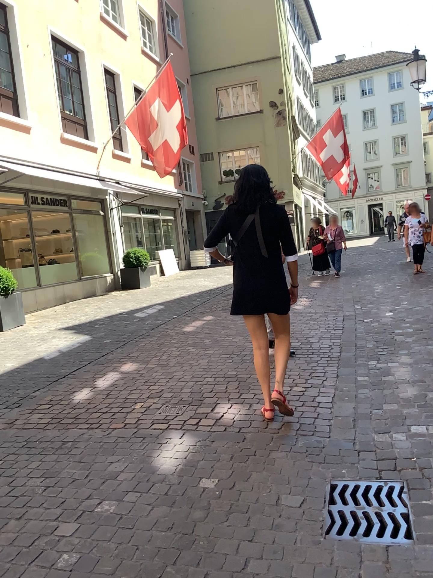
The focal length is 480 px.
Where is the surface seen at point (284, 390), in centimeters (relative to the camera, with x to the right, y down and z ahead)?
(54, 83, 389)

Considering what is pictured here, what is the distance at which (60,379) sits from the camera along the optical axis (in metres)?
4.88

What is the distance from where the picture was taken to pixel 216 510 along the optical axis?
229 cm

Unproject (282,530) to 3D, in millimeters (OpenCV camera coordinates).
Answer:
(282, 1063, 2107)

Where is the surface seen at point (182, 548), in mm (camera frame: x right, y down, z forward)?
(-146, 1095, 2021)

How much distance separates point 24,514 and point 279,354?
1795mm

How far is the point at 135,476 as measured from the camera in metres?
2.66

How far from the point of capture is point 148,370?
4.86 m

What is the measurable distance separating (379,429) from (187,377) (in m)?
1.95

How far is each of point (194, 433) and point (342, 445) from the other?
3.13 ft

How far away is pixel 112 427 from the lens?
3.43 metres

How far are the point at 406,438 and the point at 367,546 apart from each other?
103 cm

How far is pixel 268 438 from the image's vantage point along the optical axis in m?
3.04

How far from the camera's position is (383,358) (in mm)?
4430

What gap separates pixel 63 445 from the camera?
318cm

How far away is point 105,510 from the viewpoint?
2.35 metres

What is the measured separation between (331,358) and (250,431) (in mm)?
1768
